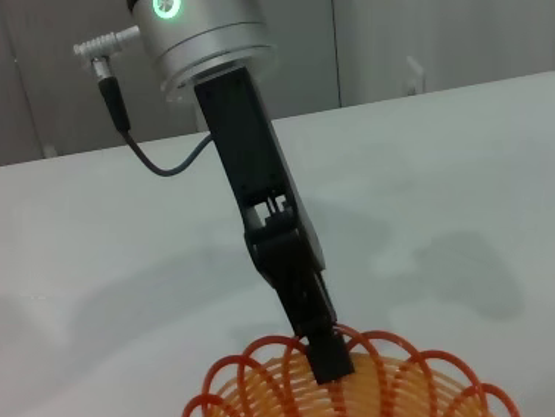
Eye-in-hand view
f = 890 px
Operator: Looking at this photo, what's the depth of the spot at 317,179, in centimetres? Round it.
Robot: About 69 centimetres from the camera.
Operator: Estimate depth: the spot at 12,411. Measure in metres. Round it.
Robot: It's about 0.49 metres away.
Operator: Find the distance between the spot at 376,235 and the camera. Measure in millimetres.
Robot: It's roughly 616 millimetres from the lens.
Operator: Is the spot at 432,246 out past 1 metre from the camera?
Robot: no
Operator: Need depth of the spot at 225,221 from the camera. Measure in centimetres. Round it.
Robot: Depth: 65 centimetres.
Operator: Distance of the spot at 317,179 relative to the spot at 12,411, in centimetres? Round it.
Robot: Looks like 29 centimetres.
